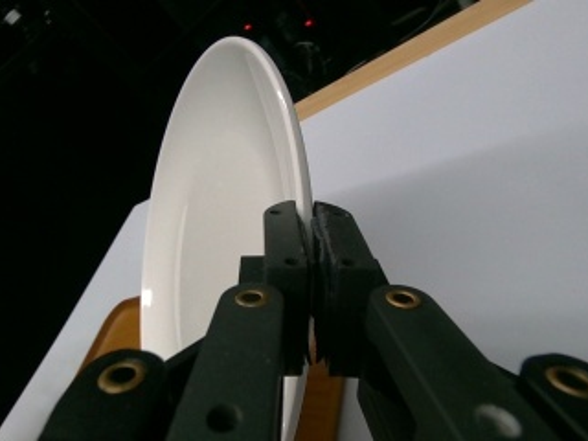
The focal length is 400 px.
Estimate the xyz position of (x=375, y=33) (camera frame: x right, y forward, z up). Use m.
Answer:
(0.321, 1.601, 0.741)

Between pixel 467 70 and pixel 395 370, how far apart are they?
355mm

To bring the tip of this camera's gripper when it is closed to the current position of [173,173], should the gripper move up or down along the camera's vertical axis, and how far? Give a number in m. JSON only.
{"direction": "up", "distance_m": 0.035}

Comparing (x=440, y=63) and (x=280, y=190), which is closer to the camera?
(x=280, y=190)

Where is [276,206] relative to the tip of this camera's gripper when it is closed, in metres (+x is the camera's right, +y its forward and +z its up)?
(-0.007, 0.004, 0.010)

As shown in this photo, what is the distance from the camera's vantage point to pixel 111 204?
1.414 m

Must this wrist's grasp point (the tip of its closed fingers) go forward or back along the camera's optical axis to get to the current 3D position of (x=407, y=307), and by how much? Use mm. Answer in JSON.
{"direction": "back", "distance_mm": 43}

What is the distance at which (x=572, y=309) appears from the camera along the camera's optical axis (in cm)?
18.5

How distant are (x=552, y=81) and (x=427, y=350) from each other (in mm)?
297

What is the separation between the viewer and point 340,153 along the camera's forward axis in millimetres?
402

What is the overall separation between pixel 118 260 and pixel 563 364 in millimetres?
682

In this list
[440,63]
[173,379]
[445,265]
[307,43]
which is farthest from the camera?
[307,43]

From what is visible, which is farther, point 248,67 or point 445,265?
point 445,265

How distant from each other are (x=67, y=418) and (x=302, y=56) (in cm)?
200.9

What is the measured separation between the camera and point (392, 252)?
276 mm

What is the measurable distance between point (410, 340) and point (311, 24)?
6.764 feet

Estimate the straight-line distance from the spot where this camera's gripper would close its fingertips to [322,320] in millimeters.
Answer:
33

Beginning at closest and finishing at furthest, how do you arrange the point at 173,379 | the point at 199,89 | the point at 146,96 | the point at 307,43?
the point at 173,379 → the point at 199,89 → the point at 146,96 → the point at 307,43

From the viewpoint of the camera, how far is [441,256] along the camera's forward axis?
0.811 feet

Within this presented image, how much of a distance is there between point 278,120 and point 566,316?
0.513 ft

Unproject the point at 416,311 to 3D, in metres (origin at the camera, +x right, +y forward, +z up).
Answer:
(0.020, 0.069, -0.015)

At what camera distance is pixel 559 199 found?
22.1 centimetres

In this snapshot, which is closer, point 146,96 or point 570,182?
point 570,182

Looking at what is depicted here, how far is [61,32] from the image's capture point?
55.78 inches

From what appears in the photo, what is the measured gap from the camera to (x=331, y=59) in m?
1.856

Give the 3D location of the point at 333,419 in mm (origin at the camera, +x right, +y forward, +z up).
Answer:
(22, 222, -110)

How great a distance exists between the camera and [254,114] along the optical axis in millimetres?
185
